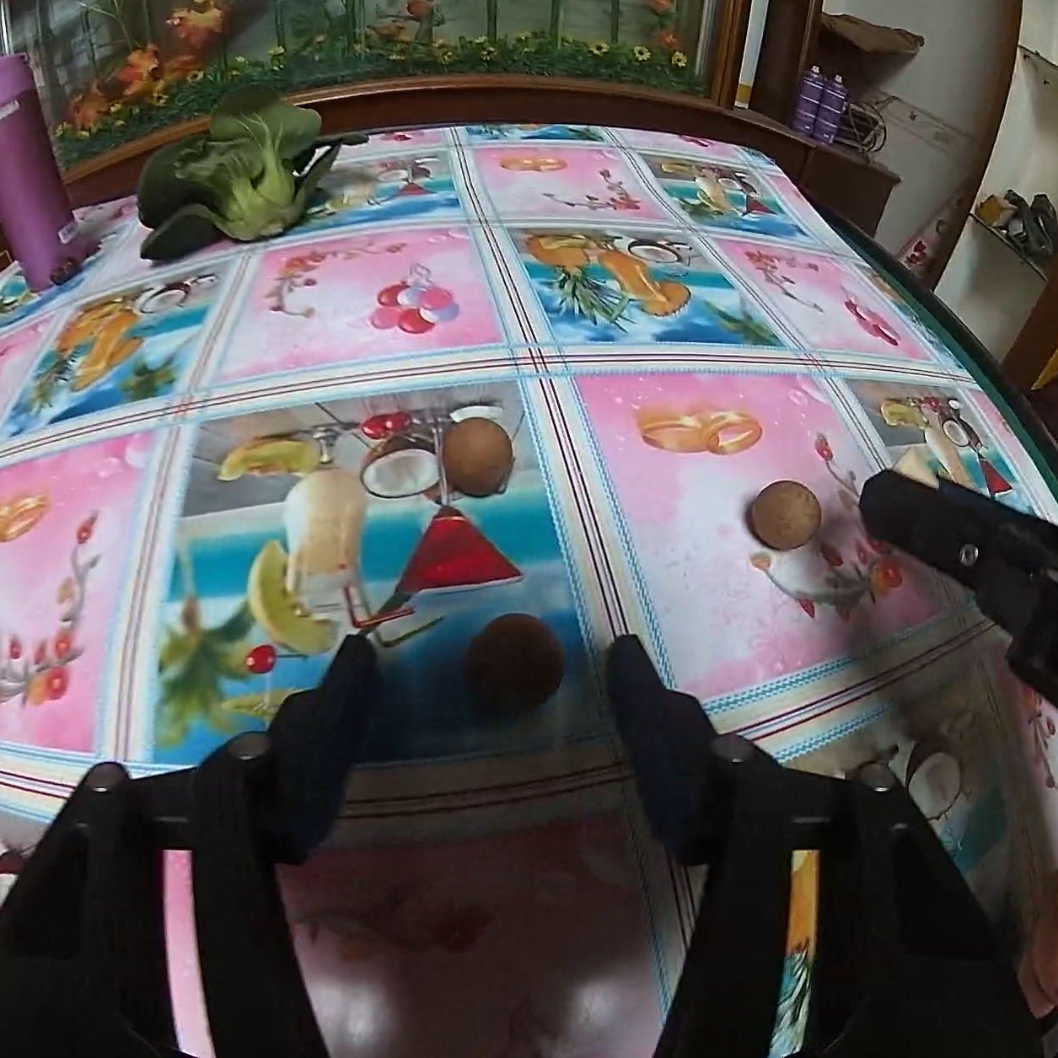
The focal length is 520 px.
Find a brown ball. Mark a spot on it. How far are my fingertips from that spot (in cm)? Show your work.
Where the fingertips would meet: at (487, 652), depth ≈ 13.1 cm
Brown ball: at (515, 660), depth ≈ 11.0 cm
Ahead = object depth − fingertip depth = 11.0 − 13.1 = -2.1 cm
Right of the fingertips ≈ 0.6 cm
Down from the fingertips ≈ -0.4 cm
Distance = √(ahead² + right² + down²) = √((-2.1)² + 0.6² + (-0.4)²) = 2.2 cm
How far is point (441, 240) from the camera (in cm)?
26.1
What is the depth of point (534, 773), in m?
0.114
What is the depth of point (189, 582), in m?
0.140
